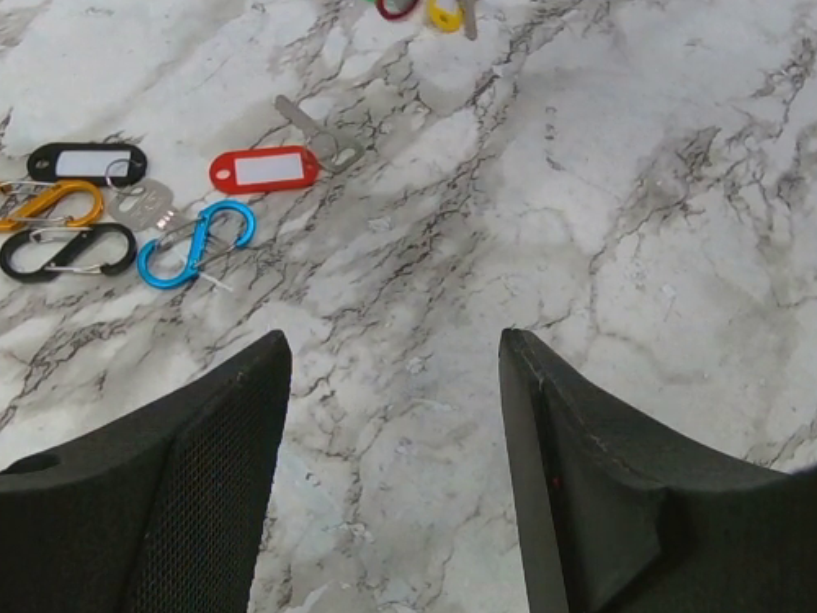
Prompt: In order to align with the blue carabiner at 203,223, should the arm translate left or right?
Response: Left

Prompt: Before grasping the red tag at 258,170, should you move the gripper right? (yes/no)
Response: No

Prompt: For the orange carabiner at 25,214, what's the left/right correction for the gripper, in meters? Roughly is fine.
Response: Left 0.16 m

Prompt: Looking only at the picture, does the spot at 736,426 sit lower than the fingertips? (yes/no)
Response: Yes

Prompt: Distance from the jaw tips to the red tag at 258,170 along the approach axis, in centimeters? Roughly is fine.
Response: 14 cm

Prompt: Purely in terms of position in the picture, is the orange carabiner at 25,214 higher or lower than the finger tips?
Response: Higher

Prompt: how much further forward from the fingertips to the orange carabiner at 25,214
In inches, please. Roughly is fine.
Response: 4 in

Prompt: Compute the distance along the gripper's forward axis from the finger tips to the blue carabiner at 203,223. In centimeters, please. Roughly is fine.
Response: 11 cm

